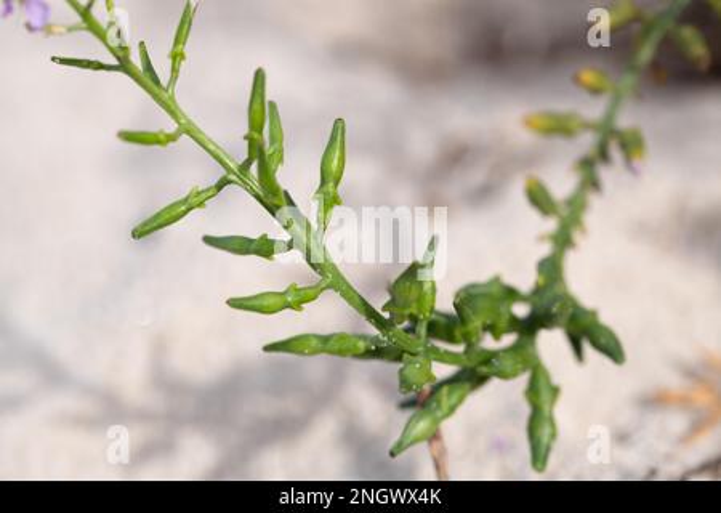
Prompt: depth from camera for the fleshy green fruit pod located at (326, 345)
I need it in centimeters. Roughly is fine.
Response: ~28cm

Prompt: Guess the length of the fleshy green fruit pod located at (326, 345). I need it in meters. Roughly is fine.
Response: ~0.02m

